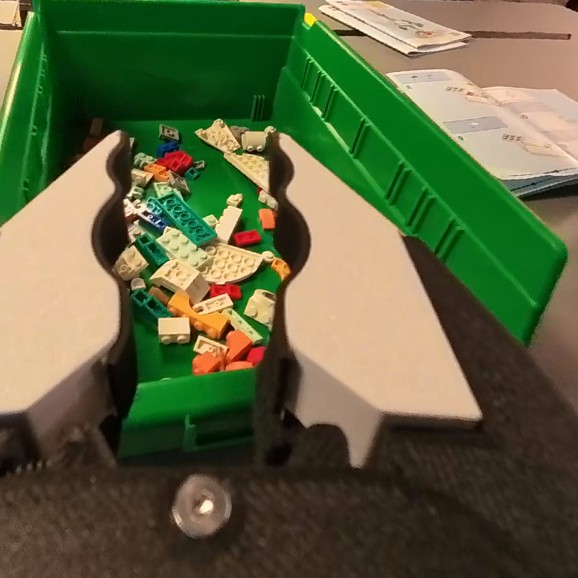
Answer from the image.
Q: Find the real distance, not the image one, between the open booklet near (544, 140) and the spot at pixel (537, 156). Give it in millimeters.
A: 31 mm or so.
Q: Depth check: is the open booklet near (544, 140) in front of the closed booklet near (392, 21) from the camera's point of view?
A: yes
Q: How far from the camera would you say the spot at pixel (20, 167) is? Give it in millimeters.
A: Depth: 188 mm.
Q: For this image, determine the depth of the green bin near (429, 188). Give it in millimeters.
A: Its depth is about 252 mm.
